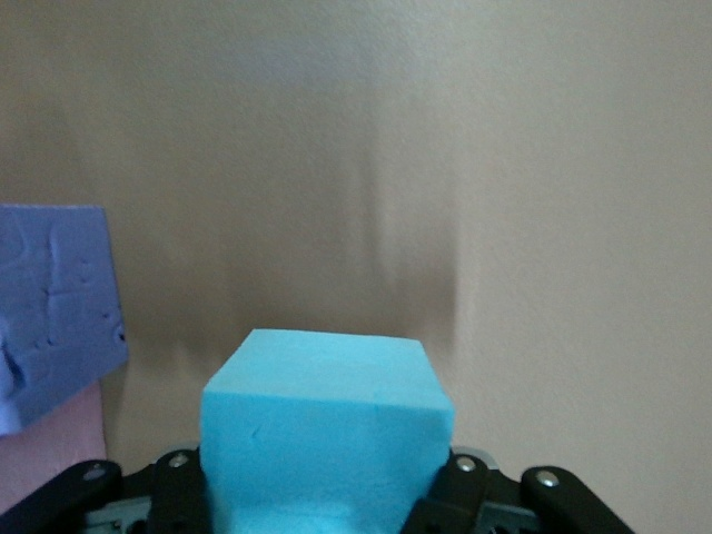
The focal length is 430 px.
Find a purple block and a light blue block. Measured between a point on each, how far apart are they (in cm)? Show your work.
Purple block: at (62, 342), depth ≈ 13.6 cm
Light blue block: at (327, 427), depth ≈ 10.4 cm
Gap in the image plane ≈ 8.8 cm
Depth gap = 13.6 - 10.4 = 3.2 cm
Straight-line distance = √(gap in the image plane² + depth gap²) = √(8.8² + 3.2²) = 9.4 cm
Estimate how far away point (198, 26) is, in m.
0.16
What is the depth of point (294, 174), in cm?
16.5
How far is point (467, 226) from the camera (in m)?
0.17
